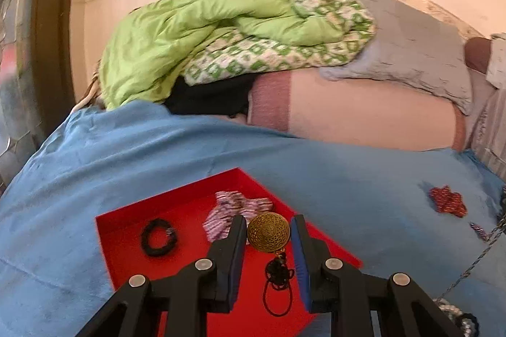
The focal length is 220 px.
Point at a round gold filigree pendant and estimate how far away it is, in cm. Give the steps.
Location: (268, 232)
Endpoints: (268, 212), (268, 253)
Size in the image = 253 − 212 = 41 px
True size ≈ 2.3 cm
Depth = focal length × true size ÷ size in the image = 220 × 2.3 ÷ 41 = 12.3 cm
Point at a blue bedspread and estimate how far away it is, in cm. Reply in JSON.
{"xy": [361, 183], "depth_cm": 42.0}
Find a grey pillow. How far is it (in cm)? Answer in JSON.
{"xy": [416, 41], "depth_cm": 54.0}
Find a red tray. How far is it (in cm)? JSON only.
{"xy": [235, 331], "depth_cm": 17.1}
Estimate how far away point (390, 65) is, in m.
0.529
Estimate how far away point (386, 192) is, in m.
0.399
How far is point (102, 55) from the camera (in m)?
0.499
